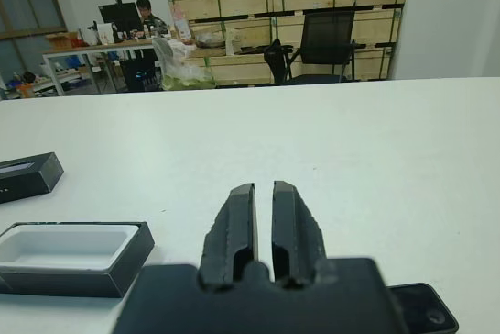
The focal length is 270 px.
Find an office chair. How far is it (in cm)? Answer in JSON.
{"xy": [325, 42], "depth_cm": 211.7}
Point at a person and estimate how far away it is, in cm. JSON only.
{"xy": [146, 9], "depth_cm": 346.3}
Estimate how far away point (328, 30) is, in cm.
208.3
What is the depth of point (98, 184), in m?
0.293
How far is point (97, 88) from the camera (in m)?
3.567
